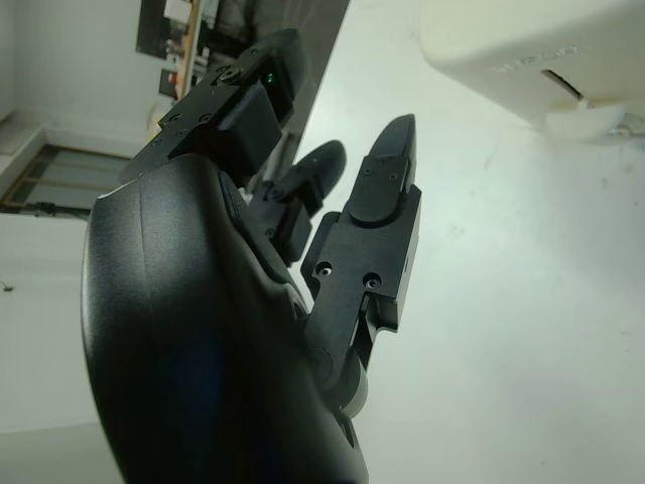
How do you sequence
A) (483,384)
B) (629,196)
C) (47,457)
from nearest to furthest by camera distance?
(629,196) < (483,384) < (47,457)

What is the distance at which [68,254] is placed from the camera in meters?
2.405

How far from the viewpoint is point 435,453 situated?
32.9 cm

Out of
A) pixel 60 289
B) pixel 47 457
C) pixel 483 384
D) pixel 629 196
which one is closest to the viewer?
pixel 629 196

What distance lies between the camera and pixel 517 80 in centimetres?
16.2

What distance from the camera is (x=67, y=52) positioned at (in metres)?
3.008

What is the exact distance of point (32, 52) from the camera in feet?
9.798

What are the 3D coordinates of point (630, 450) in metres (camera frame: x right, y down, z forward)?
(0.227, 0.156, 0.201)

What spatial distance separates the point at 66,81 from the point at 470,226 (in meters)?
4.372

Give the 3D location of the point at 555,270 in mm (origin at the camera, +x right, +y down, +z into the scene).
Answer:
(203, 31, 250)

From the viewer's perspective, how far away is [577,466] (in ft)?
0.740

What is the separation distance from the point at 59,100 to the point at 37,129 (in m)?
0.452

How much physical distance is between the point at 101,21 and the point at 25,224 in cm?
204.7

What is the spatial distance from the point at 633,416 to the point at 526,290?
0.110m

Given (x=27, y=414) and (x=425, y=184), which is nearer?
(x=425, y=184)

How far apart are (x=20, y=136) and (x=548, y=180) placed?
4698 millimetres

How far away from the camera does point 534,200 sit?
26.5 cm

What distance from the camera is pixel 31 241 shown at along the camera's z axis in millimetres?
2397

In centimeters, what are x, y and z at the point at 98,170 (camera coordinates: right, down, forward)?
(-249.8, -73.0, 344.1)

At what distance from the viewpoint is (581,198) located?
238 mm

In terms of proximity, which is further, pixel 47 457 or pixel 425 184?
pixel 47 457

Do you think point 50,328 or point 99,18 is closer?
point 50,328

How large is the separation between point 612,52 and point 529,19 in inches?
1.54
